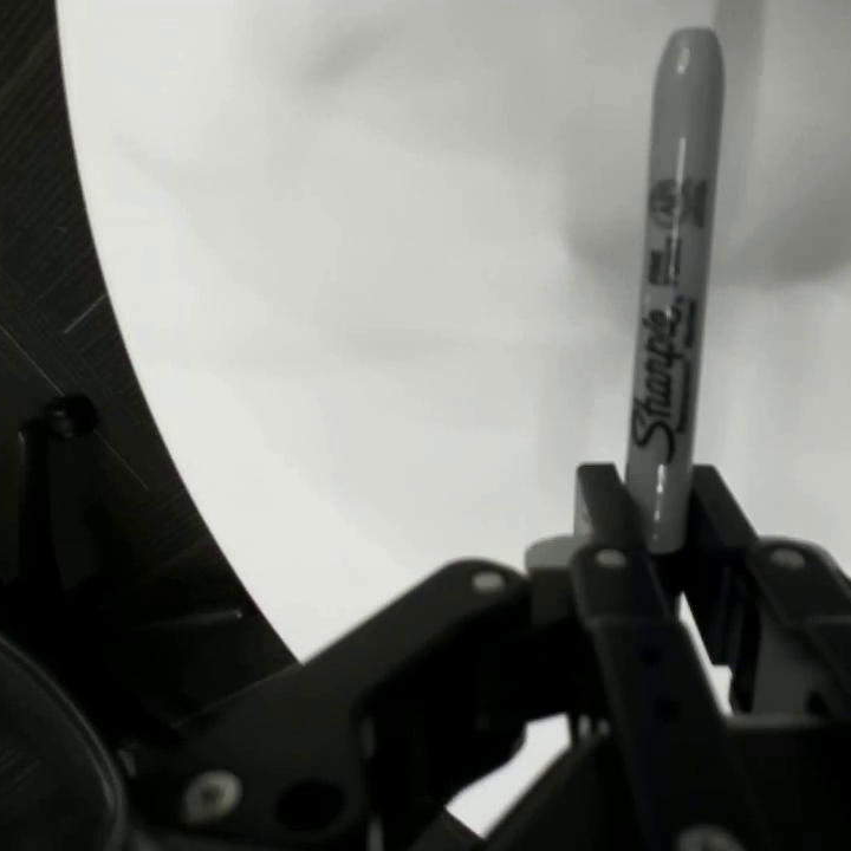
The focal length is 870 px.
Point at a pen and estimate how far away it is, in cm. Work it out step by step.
Location: (675, 284)
Opposite edges: (641, 287), (706, 292)
Apparent size = √((706 - 641)² + (292 - 287)²) = 65 px
Real size ≈ 1.1 cm
Distance = focal length × real size / apparent size = 870 × 1.1 / 65 = 14.7 cm
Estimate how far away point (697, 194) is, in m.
0.143
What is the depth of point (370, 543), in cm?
26.8
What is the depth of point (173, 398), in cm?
26.6
